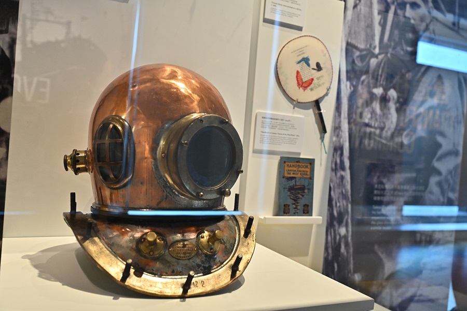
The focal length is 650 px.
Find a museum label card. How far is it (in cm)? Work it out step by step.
Pixel: (279, 132)
Edges: (255, 129), (303, 135)
Apparent size = √((303 − 255)² + (135 − 129)²) = 48 px
Actual size ≈ 14.3 cm
Depth = focal length × actual size ÷ apparent size = 650 × 14.3 ÷ 48 = 193.6 cm
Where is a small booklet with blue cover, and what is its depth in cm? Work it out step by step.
Pixel: (296, 186)
Edges: (295, 215), (297, 157)
Apparent size = √((297 − 295)² + (215 − 157)²) = 58 px
Actual size ≈ 17.5 cm
Depth = focal length × actual size ÷ apparent size = 650 × 17.5 ÷ 58 = 196.1 cm
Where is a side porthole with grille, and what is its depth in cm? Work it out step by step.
Pixel: (114, 152)
Edges: (112, 115), (115, 188)
Apparent size = √((115 − 112)² + (188 − 115)²) = 73 px
Actual size ≈ 14.9 cm
Depth = focal length × actual size ÷ apparent size = 650 × 14.9 ÷ 73 = 132.7 cm
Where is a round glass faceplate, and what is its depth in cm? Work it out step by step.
Pixel: (209, 157)
Edges: (206, 187), (214, 126)
Apparent size = √((214 − 206)² + (187 − 126)²) = 62 px
Actual size ≈ 12.8 cm
Depth = focal length × actual size ÷ apparent size = 650 × 12.8 ÷ 62 = 134.2 cm
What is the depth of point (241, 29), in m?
1.839
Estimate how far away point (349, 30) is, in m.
2.034
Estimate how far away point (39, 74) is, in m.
1.565
